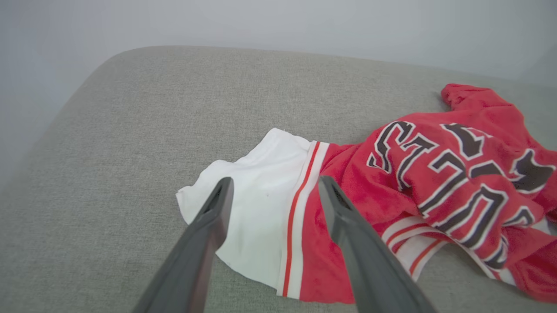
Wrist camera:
How much farther the spot at <303, 97> is than the white sleeve located at <256, 208> from the camera: 0.105m.
How much farther the spot at <383, 74> is than the spot at <125, 90> from the camera: 0.050m.
How much farther the spot at <74, 142> is than the spot at <352, 154> from the camera: 0.033m.
In camera coordinates, the spot at <42, 248> has a depth of 0.173m.
As far as I can tell, the spot at <500, 281> is 0.178m from the camera.
